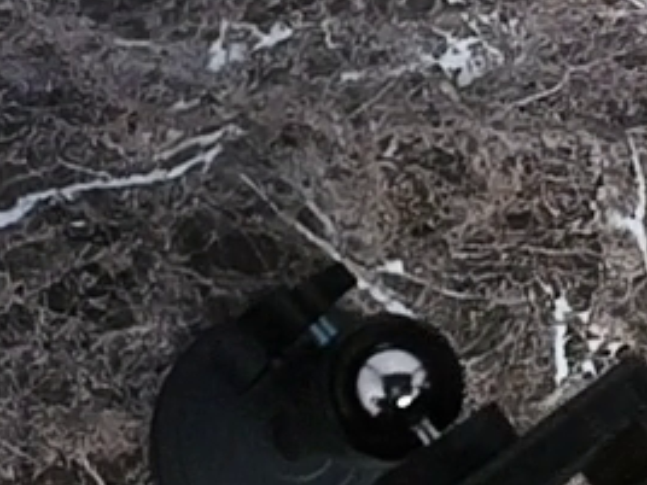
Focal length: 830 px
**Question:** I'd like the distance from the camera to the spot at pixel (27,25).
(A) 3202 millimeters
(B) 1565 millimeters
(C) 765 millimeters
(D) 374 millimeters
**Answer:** (D) 374 millimeters

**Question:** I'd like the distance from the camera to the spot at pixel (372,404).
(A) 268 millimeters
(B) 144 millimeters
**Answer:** (B) 144 millimeters

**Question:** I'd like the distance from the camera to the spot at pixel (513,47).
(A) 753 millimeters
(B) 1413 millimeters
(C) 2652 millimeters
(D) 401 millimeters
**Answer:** (D) 401 millimeters

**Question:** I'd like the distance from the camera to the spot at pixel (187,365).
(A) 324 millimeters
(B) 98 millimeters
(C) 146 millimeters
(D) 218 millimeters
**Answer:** (A) 324 millimeters

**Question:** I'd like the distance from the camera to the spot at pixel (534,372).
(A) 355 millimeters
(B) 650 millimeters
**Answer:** (A) 355 millimeters

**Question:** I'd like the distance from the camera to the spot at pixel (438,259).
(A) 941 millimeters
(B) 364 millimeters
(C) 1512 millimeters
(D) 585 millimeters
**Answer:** (B) 364 millimeters

